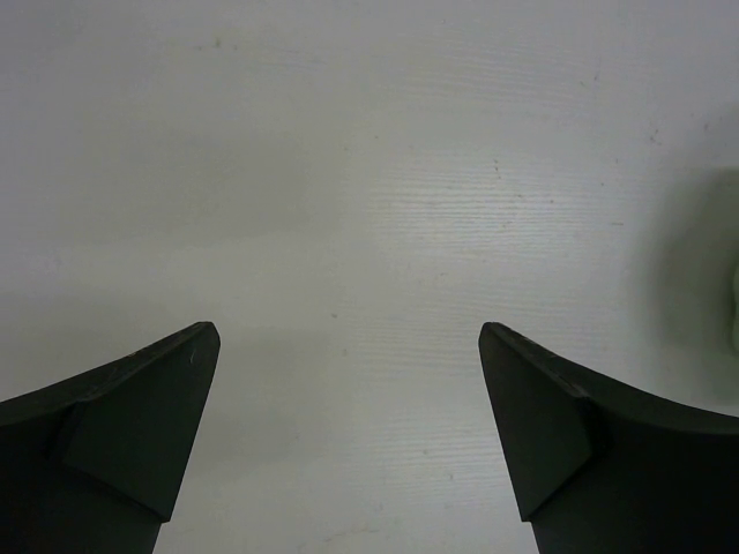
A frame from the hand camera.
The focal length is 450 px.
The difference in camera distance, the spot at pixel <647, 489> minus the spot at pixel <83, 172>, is -19.5 cm.
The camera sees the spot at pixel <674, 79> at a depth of 31.1 cm.
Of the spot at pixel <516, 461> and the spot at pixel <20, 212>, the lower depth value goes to the spot at pixel <516, 461>.
